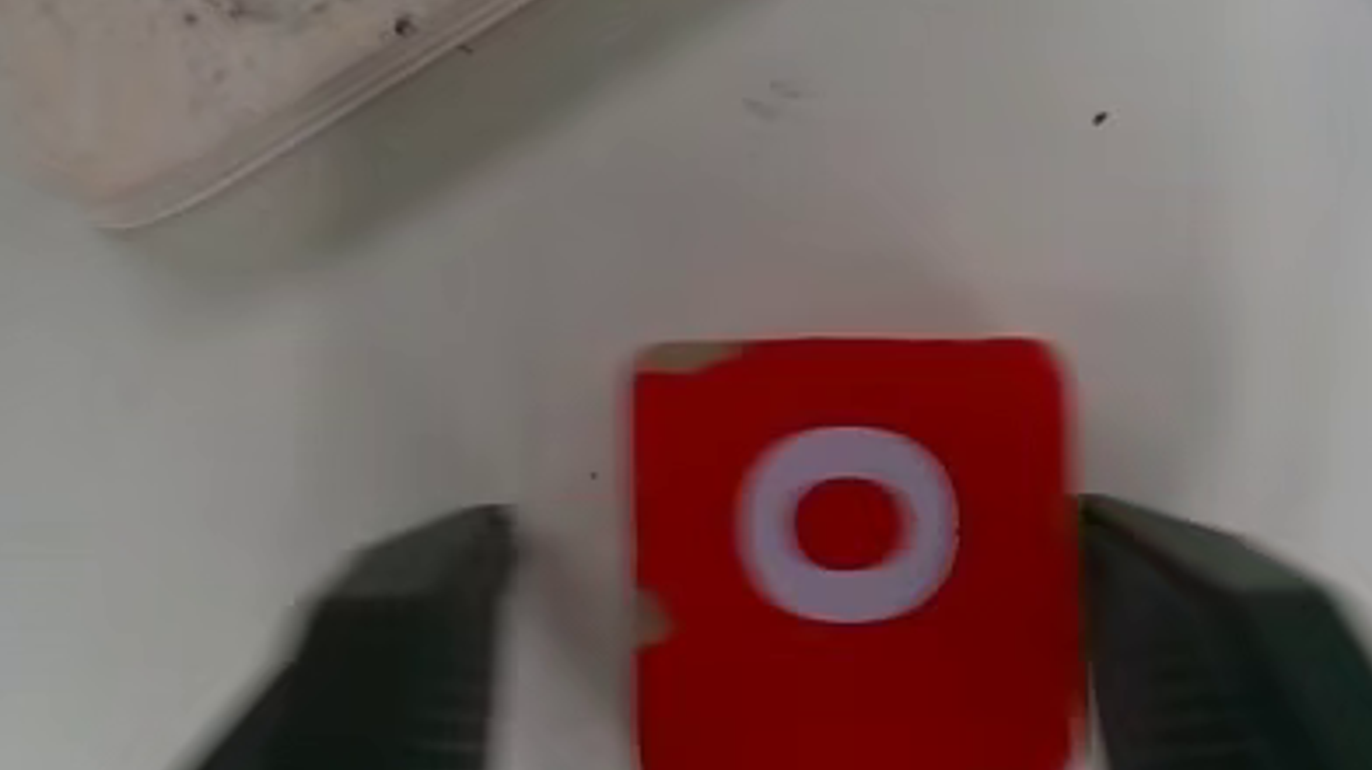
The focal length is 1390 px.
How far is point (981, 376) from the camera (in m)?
0.103
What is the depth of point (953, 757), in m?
0.100
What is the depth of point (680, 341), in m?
0.104
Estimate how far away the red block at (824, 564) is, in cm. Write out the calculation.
Actual size ≈ 3.2 cm
Edge pixels: (634, 569), (1075, 559)
Size in the image = √((1075 − 634)² + (569 − 559)²) = 441 px
Depth = focal length × actual size / size in the image = 1390 × 3.2 / 441 = 10.1 cm
